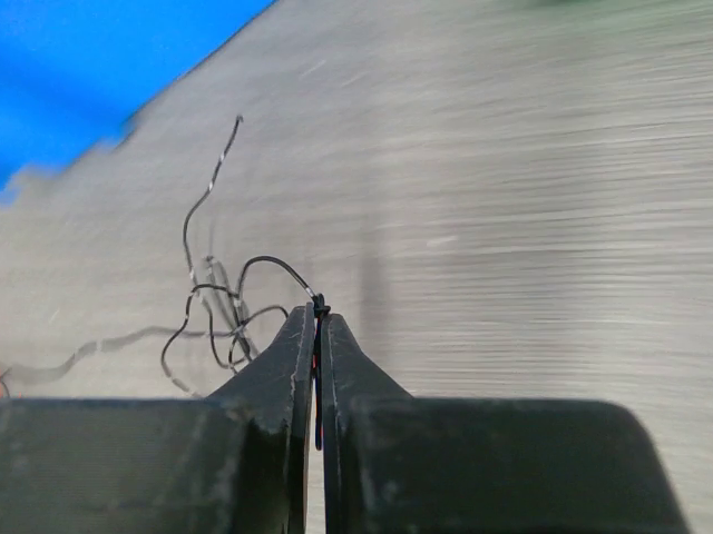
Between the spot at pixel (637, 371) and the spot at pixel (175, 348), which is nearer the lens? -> the spot at pixel (637, 371)
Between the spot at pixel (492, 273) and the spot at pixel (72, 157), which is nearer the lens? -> the spot at pixel (492, 273)
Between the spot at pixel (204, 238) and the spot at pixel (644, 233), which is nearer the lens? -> the spot at pixel (644, 233)
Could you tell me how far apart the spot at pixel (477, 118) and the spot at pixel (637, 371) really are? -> around 0.129 metres
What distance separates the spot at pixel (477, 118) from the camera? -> around 0.224 metres
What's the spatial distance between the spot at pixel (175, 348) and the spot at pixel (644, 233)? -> around 0.227 metres
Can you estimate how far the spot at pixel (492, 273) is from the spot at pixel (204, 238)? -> around 0.145 metres
